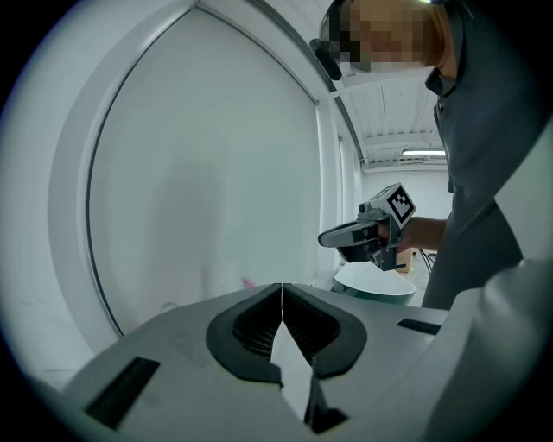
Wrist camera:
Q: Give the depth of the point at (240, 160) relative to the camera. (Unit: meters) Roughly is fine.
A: roughly 0.57 m
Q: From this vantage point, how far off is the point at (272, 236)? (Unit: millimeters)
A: roughly 765 mm
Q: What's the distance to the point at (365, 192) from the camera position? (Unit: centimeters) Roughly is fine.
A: roughly 332 cm
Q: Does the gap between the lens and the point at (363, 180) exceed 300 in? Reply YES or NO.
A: NO
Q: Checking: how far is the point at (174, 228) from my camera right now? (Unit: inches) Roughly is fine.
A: roughly 15 in
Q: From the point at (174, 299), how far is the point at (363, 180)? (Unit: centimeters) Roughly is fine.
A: roughly 440 cm
